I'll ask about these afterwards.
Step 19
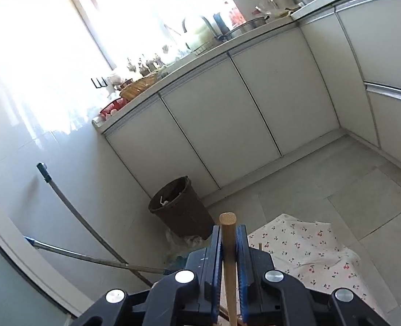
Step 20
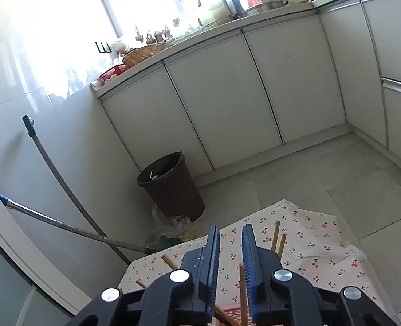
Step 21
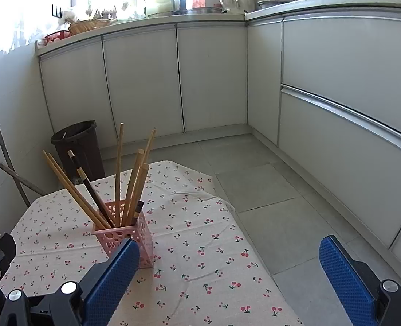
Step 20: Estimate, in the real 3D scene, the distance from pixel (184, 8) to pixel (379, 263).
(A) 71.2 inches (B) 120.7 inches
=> A
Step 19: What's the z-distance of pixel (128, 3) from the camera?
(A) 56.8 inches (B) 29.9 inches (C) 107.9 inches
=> A
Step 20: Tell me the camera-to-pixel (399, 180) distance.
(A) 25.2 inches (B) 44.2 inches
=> A
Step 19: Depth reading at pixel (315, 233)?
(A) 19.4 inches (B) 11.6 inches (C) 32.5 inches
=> A
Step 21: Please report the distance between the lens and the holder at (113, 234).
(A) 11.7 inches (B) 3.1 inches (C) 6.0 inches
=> A
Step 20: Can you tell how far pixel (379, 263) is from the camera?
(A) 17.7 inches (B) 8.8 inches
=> A
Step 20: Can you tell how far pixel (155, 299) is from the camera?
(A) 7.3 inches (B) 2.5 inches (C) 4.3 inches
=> B
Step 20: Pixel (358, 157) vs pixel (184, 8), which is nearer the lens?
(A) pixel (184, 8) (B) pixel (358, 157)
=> B
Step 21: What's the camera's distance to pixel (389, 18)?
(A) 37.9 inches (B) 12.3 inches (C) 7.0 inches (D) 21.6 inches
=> B
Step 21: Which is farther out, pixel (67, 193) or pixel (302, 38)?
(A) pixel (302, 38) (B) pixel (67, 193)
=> A
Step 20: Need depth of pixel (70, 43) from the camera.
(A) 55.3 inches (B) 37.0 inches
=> B
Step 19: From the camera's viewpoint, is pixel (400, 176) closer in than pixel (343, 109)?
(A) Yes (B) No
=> A
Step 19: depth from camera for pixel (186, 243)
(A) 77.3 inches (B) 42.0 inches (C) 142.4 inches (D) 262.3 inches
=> B
